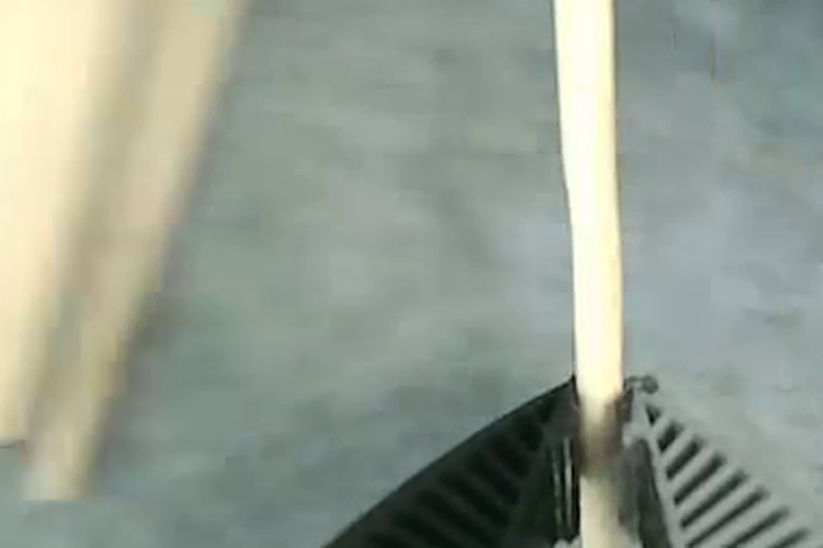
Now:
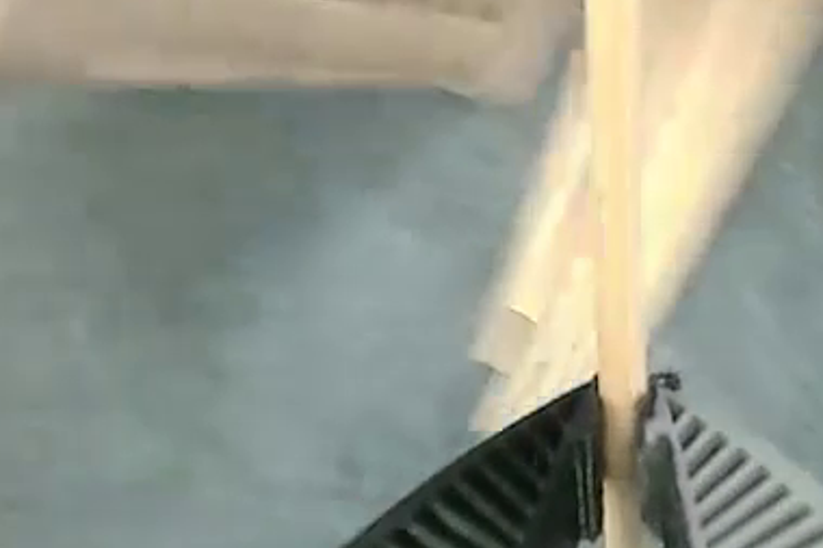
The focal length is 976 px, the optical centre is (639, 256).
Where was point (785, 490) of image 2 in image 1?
on the gripper
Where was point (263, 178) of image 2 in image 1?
out of view
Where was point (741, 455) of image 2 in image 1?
on the gripper
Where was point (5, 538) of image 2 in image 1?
out of view
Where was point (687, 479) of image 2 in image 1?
on the gripper
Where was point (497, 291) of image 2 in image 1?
out of view
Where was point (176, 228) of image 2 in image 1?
out of view
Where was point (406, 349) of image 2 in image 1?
out of view
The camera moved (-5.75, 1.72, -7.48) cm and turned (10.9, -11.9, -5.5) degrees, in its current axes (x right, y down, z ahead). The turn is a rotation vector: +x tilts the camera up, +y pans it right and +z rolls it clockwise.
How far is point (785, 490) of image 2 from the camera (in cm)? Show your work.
Match in image 1: it moves with the camera, so can't triangulate
Depth by eye ~ 10.3 cm
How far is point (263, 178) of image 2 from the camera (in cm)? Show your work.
Match in image 1: out of view, so can't triangulate
Depth by eye ~ 27.9 cm
